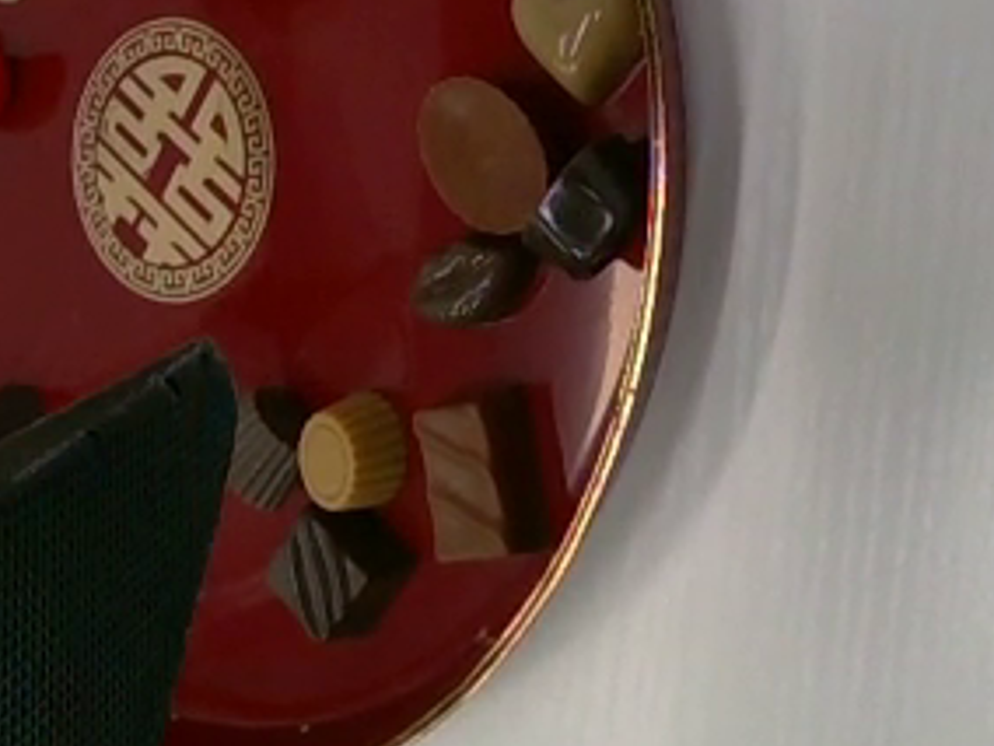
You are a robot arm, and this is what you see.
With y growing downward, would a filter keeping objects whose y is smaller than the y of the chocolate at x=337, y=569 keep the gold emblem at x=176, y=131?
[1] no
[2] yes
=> 2
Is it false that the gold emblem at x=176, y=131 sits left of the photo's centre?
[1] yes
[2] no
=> 2
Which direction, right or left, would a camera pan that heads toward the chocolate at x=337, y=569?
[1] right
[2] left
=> 2
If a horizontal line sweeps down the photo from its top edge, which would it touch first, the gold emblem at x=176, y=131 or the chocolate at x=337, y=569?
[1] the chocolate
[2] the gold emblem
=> 2
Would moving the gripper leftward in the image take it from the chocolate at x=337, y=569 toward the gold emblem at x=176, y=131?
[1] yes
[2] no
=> 1
